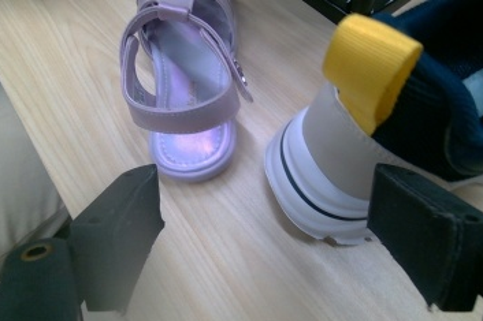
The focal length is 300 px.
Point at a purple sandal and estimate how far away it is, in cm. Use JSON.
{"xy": [184, 88], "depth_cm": 19.9}
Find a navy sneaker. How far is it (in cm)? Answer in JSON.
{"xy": [386, 129], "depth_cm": 10.1}
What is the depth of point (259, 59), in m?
0.223
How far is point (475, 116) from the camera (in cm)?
9.0
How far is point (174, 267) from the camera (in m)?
0.163
